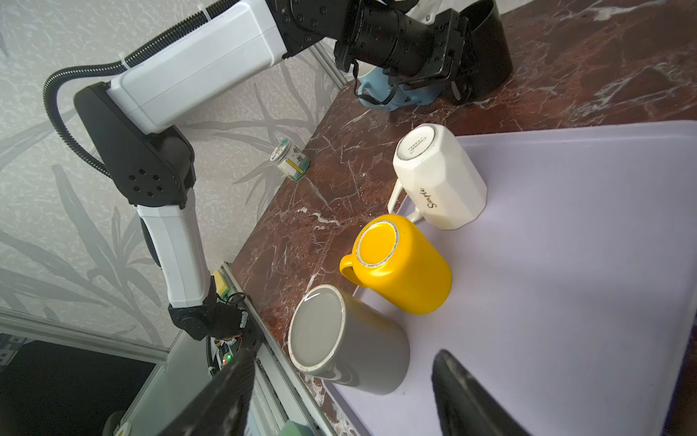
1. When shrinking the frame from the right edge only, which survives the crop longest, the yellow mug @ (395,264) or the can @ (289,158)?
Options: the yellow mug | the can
the can
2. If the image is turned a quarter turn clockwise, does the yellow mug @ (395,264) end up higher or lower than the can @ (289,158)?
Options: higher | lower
lower
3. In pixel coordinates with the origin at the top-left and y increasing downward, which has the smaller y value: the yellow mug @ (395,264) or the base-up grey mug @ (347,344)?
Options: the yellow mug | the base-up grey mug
the yellow mug
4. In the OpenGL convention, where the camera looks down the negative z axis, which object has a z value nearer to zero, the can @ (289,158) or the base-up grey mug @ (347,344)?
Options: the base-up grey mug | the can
the base-up grey mug
